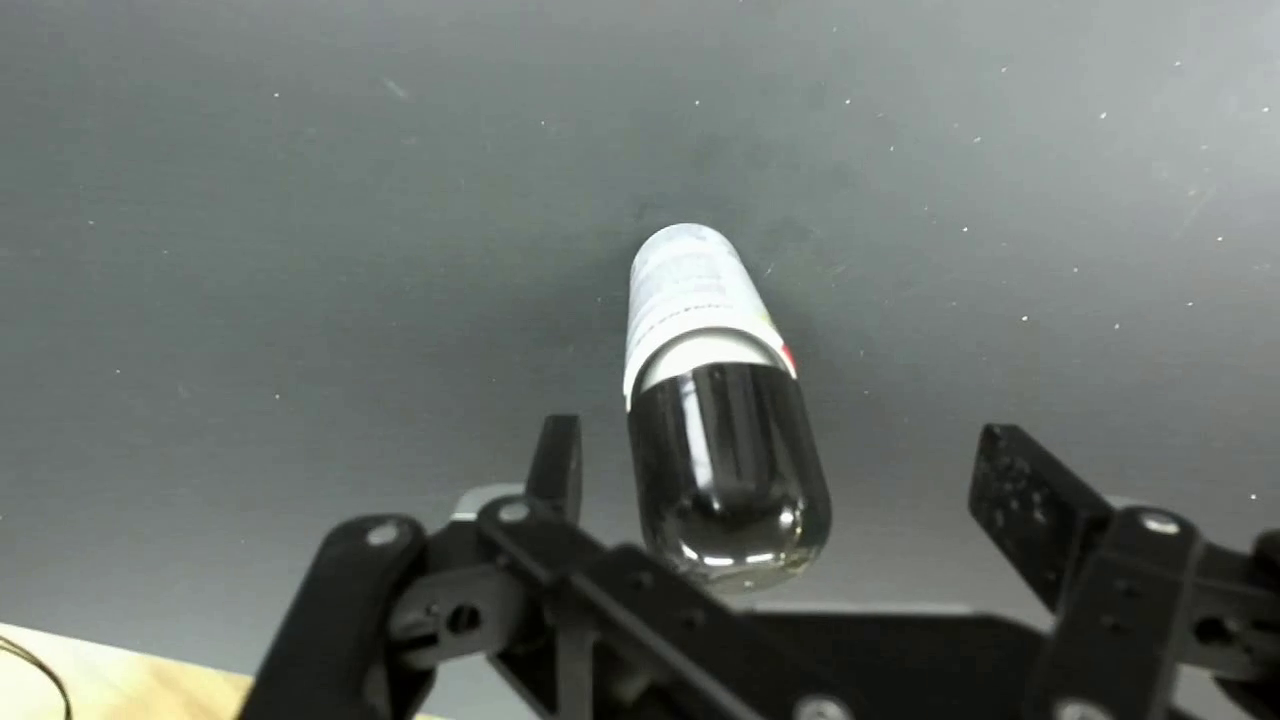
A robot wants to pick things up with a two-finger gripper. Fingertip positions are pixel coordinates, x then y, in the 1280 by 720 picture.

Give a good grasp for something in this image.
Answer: [[585, 499], [868, 430]]

